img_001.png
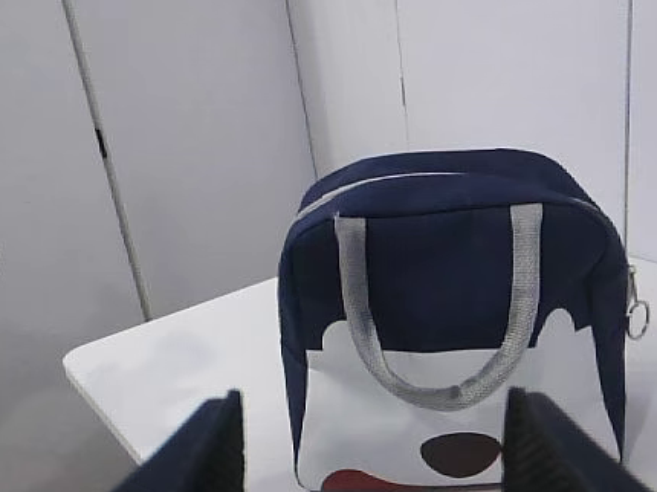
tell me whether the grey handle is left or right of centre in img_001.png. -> right
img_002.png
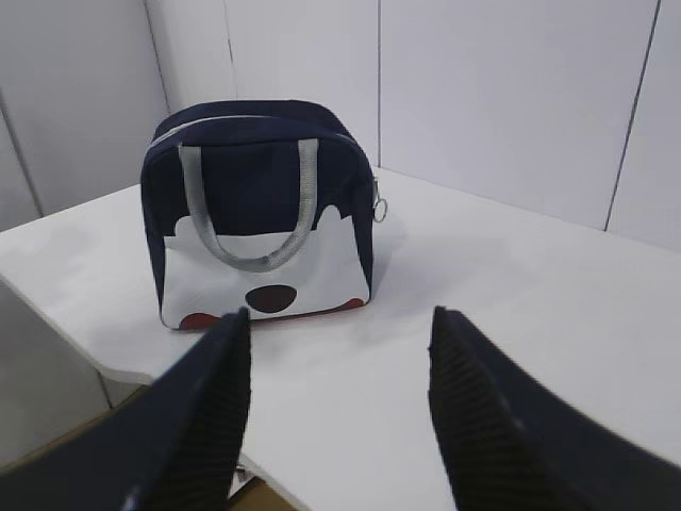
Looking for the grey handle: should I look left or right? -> left
